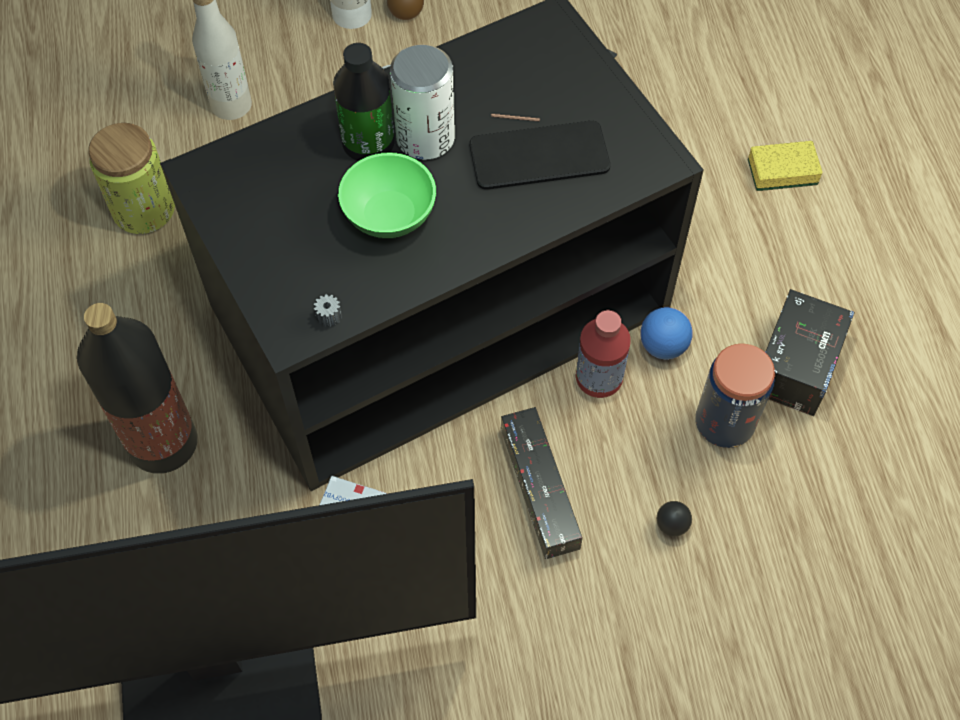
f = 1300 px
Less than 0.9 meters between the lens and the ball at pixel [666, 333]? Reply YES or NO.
NO
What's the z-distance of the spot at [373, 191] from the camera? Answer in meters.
roughly 1.43 meters
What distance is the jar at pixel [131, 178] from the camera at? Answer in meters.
roughly 1.68 meters
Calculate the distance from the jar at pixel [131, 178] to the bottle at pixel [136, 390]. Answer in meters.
roughly 0.37 meters
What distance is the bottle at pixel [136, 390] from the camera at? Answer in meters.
roughly 1.43 meters
